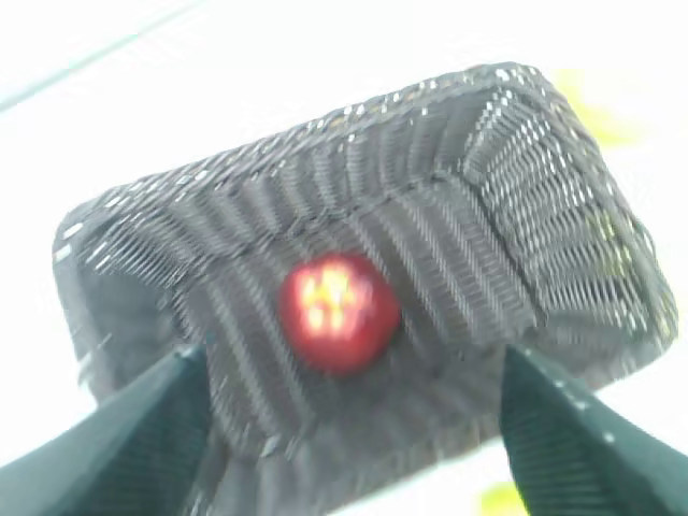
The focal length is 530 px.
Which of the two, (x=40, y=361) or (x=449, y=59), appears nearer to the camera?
(x=40, y=361)

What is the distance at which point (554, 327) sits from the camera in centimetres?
31.6

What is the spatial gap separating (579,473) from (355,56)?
0.301 m

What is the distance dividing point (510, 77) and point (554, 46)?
0.111 metres

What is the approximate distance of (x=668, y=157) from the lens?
1.181ft

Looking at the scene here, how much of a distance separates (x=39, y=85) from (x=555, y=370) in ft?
1.057

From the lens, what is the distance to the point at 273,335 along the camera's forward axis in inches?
12.15

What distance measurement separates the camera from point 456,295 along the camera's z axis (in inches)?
12.92

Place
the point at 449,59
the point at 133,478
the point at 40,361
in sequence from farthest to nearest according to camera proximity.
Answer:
the point at 449,59
the point at 40,361
the point at 133,478

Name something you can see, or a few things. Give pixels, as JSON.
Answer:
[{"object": "apple", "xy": [338, 312]}, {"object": "black basket", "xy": [559, 216]}]

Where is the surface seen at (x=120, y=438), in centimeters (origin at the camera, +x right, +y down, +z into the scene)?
(-3.4, 3.0, 8.0)

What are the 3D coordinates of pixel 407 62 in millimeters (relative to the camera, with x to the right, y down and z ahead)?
(41, -115, 345)

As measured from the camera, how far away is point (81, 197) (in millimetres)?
302

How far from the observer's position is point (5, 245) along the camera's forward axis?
0.293 m

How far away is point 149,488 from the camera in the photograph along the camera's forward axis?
89 millimetres

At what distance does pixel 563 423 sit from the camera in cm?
8.9

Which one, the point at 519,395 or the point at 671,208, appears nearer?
the point at 519,395

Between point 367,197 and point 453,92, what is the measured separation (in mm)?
85
